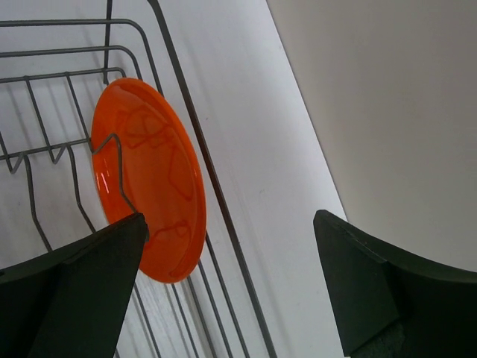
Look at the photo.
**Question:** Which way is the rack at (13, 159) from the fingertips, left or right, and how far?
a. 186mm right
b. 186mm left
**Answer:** b. 186mm left

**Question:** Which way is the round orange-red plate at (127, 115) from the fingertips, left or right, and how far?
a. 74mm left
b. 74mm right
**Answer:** a. 74mm left

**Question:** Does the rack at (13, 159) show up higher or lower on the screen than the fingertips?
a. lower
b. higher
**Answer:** b. higher

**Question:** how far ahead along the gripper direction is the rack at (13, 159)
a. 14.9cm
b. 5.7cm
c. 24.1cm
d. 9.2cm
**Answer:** d. 9.2cm

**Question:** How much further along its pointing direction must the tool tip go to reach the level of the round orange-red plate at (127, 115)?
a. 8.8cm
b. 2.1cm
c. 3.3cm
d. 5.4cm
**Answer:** a. 8.8cm

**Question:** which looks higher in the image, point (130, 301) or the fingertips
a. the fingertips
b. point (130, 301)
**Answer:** a. the fingertips

